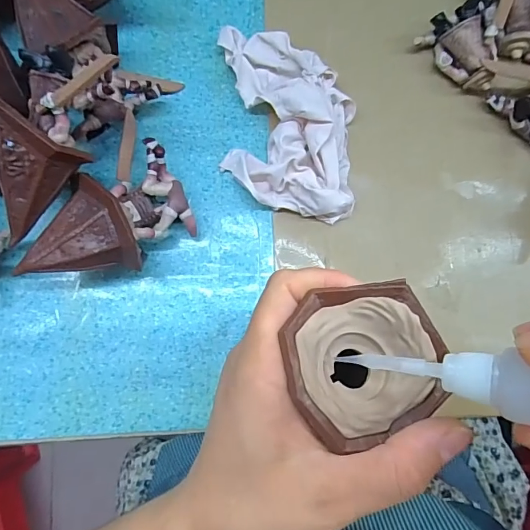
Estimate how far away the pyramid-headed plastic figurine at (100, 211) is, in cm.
26.9
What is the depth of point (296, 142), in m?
0.279
